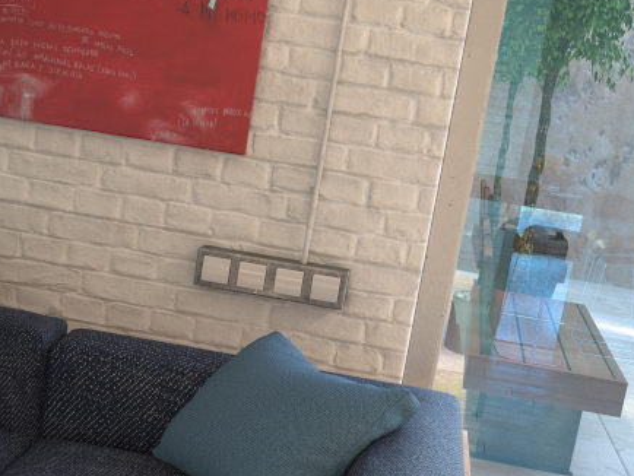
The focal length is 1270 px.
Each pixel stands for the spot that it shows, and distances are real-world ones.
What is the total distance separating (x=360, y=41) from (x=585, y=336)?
98 centimetres

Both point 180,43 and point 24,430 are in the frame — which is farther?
point 180,43

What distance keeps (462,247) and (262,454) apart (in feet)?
3.53

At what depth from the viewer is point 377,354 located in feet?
11.2

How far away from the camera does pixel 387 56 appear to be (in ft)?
11.0

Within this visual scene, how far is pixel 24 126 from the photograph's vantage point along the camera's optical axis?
11.3ft

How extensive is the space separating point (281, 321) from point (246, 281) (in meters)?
0.17

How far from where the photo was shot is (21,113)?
11.2 feet

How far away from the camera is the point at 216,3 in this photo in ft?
11.0

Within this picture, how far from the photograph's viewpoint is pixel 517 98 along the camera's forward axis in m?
3.42

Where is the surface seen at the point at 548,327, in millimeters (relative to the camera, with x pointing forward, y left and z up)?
(3471, -621, -246)

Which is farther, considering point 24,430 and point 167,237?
point 167,237

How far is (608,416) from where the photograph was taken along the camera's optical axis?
3.48 meters

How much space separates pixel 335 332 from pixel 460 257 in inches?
15.5

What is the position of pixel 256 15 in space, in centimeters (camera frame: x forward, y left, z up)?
(334, 16, 56)

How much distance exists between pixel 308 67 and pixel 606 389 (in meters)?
1.17

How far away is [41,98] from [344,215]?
0.86 meters

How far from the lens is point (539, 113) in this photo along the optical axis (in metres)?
3.42

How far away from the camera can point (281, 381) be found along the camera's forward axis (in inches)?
109

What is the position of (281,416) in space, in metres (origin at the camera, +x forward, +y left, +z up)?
(2.67, 0.08, -0.38)
